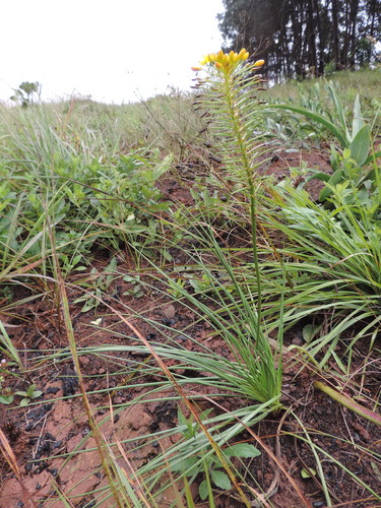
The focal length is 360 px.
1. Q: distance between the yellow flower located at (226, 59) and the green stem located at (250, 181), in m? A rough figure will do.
0.17 meters
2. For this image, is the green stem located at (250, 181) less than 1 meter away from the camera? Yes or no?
Yes
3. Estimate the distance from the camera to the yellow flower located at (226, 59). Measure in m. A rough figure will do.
0.51 meters
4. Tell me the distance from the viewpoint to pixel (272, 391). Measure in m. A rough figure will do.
0.75 meters
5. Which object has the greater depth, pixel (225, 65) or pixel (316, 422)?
Pixel (316, 422)
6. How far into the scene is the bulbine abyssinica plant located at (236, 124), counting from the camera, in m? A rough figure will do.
0.53 meters
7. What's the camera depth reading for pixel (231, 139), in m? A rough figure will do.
0.56 meters
